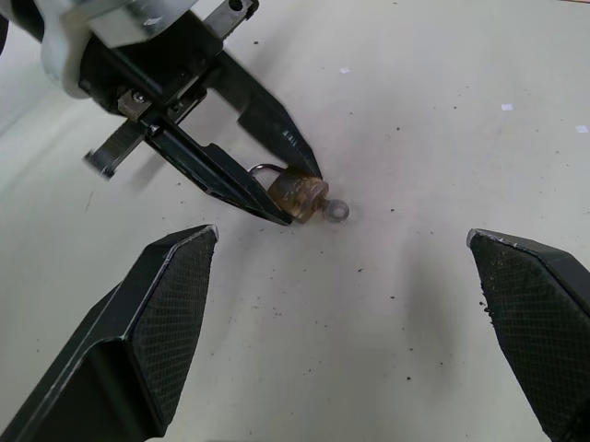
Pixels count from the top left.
Query: Find the depth of the surface at (293, 168). Give it in cm. Answer in JSON.
Result: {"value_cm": 16.6}
Query: Find the depth of the surface at (579, 315). Give it in cm. Answer in JSON.
Result: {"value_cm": 6.3}
Query: Find the depth of the surface at (88, 194). Give it in cm. Answer in JSON.
Result: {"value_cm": 19.2}
